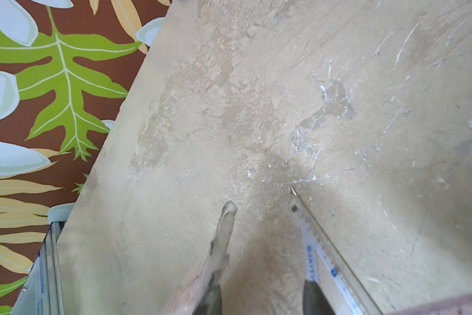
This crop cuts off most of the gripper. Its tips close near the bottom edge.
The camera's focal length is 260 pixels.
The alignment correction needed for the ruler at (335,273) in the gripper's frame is 48 millimeters to the right and 51 millimeters down.
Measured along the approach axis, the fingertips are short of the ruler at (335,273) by 54 millimeters.
